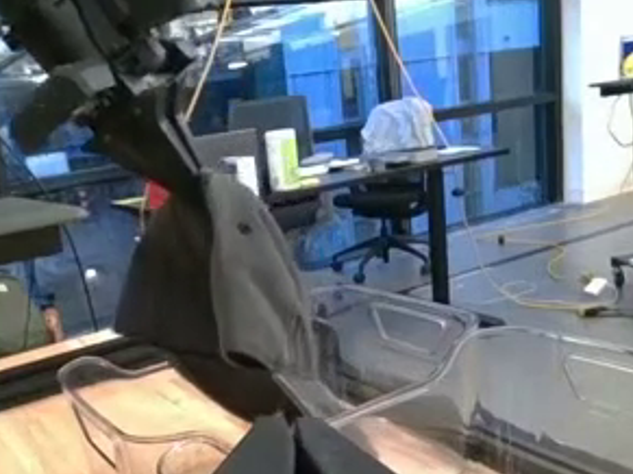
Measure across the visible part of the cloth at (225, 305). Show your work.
Physical size: about 10.3 cm
Endpoints: (181, 367), (279, 229)
Apparent size = sqrt((279 - 181)^2 + (367 - 229)^2) = 169 px
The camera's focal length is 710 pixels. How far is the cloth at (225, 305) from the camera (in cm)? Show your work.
Depth = focal length * physical size / apparent size = 710 * 10.3 / 169 = 43.3 cm
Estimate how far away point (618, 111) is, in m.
4.764
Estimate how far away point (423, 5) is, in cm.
452.7
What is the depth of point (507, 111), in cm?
500.7
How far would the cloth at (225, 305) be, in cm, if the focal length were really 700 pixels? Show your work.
Depth = focal length * physical size / apparent size = 700 * 10.3 / 169 = 42.7 cm
